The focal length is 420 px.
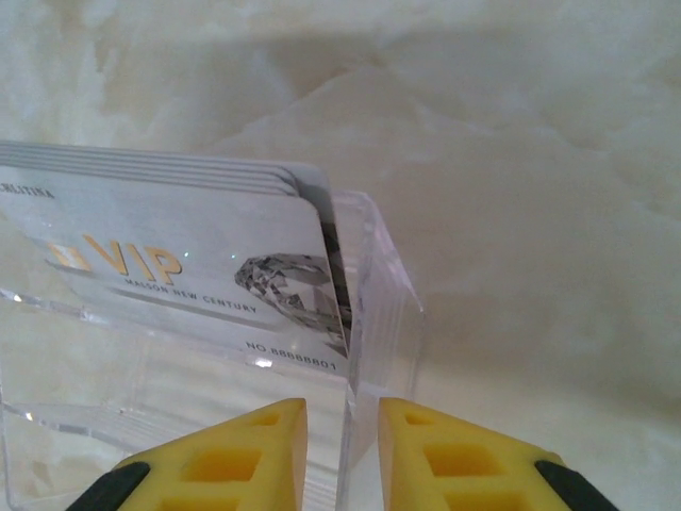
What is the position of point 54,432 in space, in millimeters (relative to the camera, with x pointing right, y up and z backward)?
(-123, -74, -178)

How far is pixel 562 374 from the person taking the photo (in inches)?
4.48

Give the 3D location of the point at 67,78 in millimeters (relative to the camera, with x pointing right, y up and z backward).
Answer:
(-118, 79, -179)

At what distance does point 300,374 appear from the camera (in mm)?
138

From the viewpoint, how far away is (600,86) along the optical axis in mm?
112

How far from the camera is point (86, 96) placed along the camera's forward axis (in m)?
0.17

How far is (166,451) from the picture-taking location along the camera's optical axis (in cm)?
6.7

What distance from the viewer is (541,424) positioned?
115 millimetres

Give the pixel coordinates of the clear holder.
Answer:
(388, 319)

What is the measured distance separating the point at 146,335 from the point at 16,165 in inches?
3.42

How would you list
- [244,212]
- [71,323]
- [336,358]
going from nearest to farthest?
1. [244,212]
2. [336,358]
3. [71,323]

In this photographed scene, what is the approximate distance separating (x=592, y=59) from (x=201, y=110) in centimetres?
12.8

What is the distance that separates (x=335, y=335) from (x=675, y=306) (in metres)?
0.09

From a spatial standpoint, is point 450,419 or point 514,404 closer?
point 450,419

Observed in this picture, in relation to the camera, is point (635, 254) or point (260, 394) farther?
point (260, 394)

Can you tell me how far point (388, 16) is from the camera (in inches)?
5.20

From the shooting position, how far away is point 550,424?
11.4 cm
